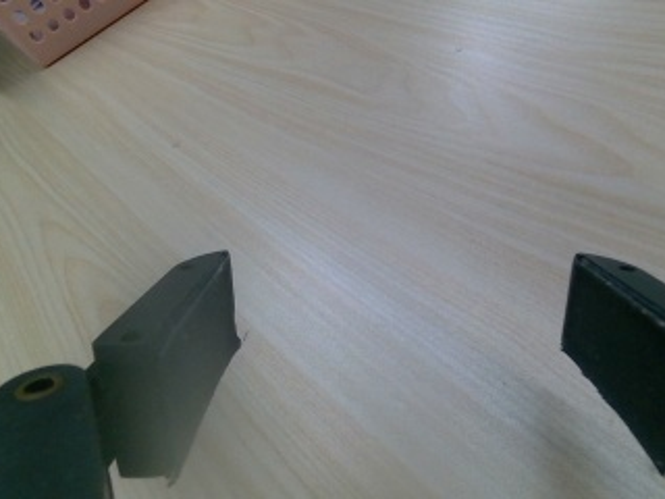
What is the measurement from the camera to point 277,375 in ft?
0.53

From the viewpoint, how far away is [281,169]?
0.22 metres

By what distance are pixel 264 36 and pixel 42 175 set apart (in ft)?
0.54

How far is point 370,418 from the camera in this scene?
0.466 ft

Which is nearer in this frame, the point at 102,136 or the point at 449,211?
the point at 449,211

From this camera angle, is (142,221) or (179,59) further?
(179,59)

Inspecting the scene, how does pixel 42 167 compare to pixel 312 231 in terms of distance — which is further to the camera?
pixel 42 167

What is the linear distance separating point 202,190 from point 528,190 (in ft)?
0.50

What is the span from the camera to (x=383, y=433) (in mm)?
138

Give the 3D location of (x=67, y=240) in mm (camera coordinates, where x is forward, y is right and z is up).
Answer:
(238, -135, 5)

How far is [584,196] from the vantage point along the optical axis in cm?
16.2

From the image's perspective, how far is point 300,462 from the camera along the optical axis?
0.463 feet

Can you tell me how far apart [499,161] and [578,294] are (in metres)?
0.11

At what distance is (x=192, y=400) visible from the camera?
8.1 cm

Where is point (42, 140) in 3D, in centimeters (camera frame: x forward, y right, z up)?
(31.0, -19.2, 7.3)

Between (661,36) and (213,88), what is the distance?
0.786 feet

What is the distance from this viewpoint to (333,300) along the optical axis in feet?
0.56
